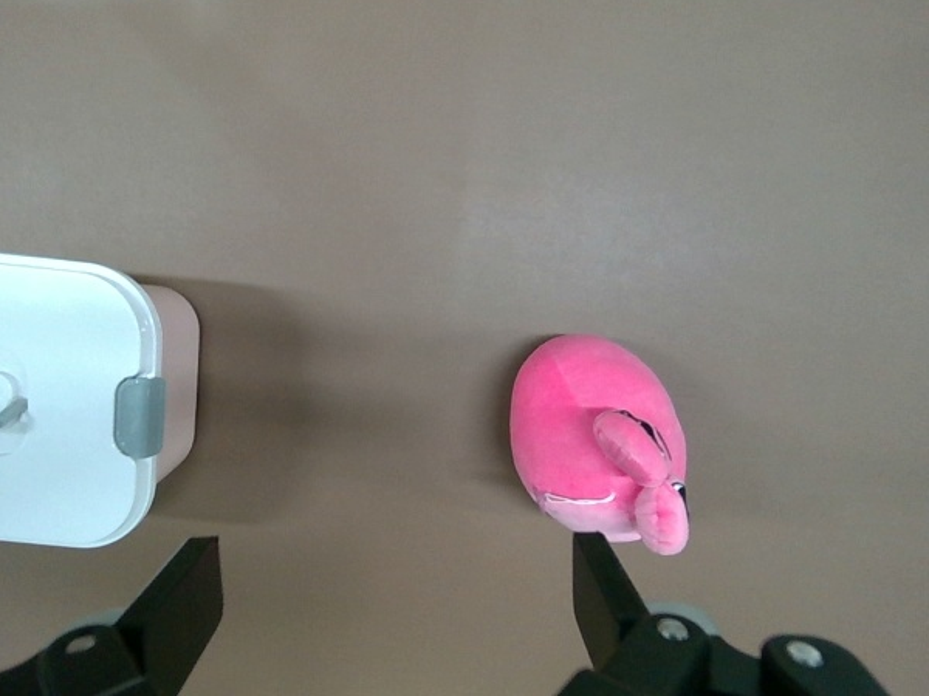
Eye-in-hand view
Prompt: If a tape measure were stretched from the lid at (50, 344) to the bright pink toy at (596, 436), which way would it unroll in the image, right or left?
(A) left
(B) right
Response: (B)

Prompt: From the camera's viewpoint, would 'go left of the bright pink toy at (596, 436)' be a good hint for finding the lid at (50, 344)?
(A) no
(B) yes
Response: (B)

